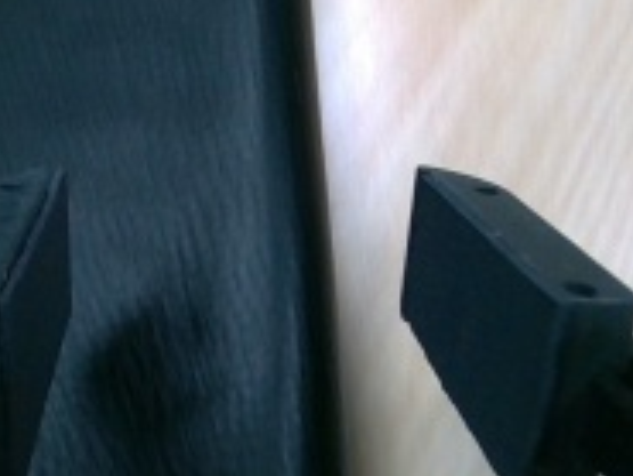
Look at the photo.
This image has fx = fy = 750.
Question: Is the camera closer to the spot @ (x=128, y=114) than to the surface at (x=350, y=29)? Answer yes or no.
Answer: Yes

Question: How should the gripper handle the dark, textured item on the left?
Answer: It should approach the item slowly and grip it gently to avoid marking its textured surface.

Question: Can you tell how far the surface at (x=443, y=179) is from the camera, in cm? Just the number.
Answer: 10

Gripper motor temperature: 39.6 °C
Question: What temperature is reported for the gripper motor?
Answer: The reported gripper motor temperature is 39.6 °C.

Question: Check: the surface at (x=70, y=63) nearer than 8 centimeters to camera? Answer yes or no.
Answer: No

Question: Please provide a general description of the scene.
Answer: A dark item with a finely textured surface and a straight, rounded edge fills much of the left side of the view. It lies on a pale surface with a wood-grain pattern. Two dark gripper fingers extend into view from the left and right sides.

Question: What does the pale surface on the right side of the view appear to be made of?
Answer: Wood or a wood-like laminate

